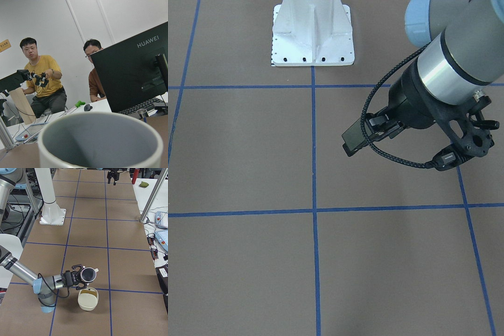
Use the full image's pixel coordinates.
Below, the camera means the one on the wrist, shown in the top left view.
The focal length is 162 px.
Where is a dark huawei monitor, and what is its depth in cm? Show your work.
Position in the image: (144, 70)
Edges: (140, 33), (165, 92)
Size in the image = sqrt((165 - 140)^2 + (92 - 33)^2) = 64 px
True size ≈ 31.7 cm
Distance = focal length * true size / size in the image = 162 * 31.7 / 64 = 80.2 cm
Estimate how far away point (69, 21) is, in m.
2.585
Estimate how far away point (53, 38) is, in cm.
273.9
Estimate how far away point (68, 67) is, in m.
2.831
